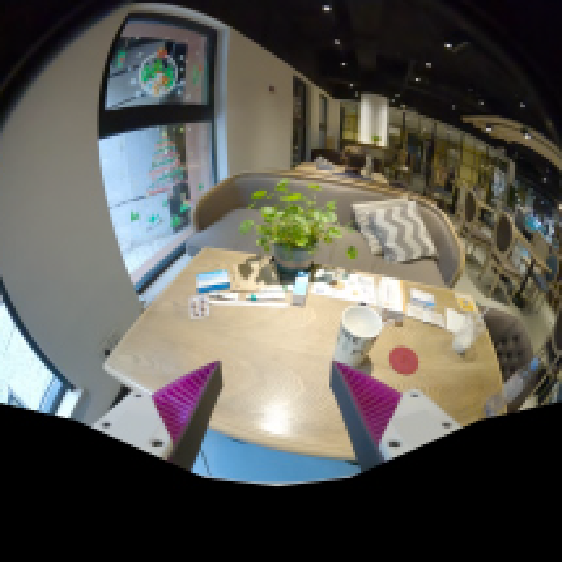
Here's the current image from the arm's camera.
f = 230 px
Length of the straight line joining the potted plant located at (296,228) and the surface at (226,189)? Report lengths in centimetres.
Best guess: 117.6 centimetres.
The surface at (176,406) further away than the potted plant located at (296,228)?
nope
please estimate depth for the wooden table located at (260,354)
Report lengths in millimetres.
Maybe 527 millimetres.
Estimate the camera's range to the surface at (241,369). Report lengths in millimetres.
Around 488 millimetres.
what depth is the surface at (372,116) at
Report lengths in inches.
I'd estimate 147.7 inches.
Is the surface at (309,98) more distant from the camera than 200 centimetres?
yep
